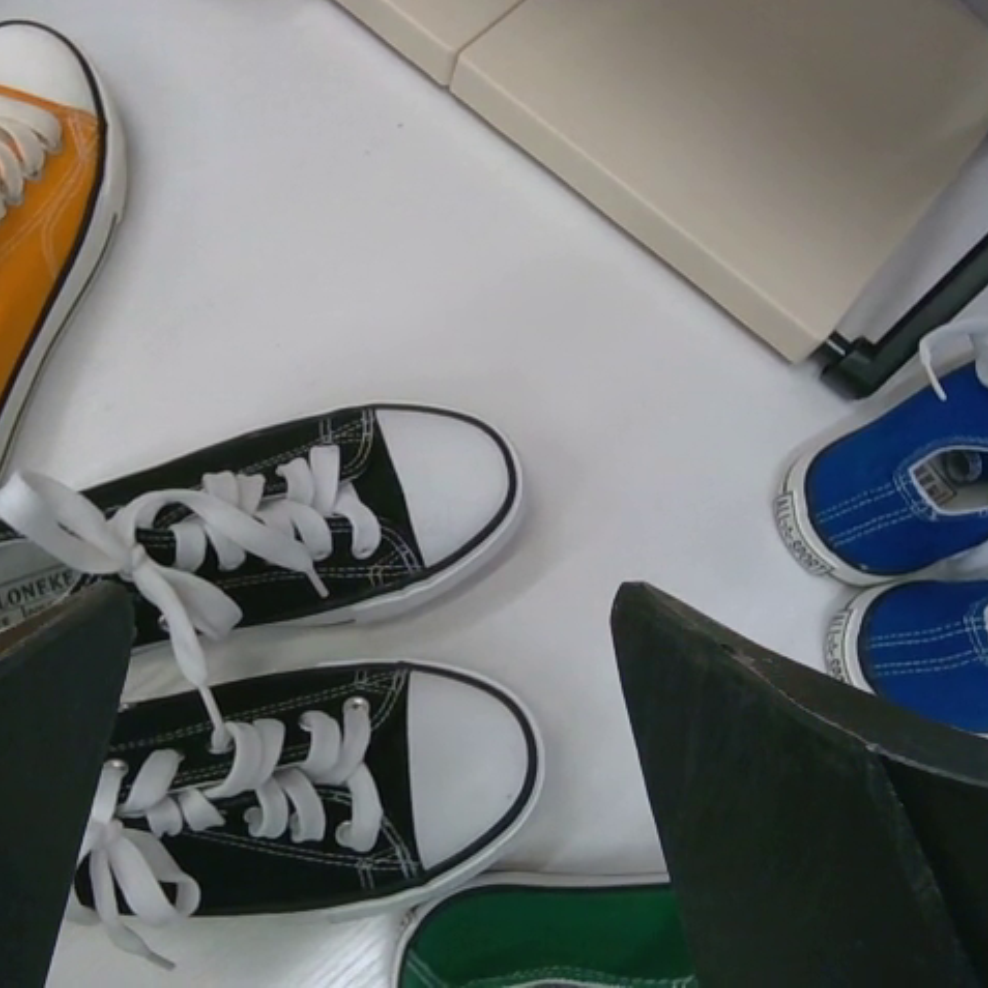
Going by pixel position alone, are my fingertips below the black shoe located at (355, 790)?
No.
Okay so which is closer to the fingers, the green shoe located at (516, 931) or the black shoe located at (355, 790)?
Pretty sure it's the black shoe.
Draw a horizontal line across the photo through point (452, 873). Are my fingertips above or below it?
In the photo, the fingertips are above point (452, 873).
